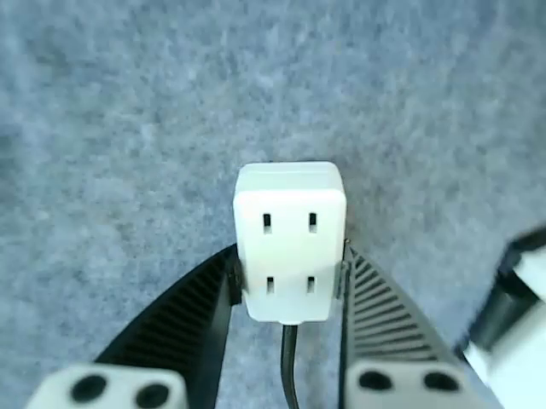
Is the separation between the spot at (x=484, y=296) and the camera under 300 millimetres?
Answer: Yes.
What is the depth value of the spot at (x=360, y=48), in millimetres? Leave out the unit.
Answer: 100
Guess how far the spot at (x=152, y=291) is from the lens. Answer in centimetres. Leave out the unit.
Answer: 12
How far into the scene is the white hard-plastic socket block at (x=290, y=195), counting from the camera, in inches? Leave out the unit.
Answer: 4
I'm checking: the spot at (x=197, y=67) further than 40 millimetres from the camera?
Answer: Yes.
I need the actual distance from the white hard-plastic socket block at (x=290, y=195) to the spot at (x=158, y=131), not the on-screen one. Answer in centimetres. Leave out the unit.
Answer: 4
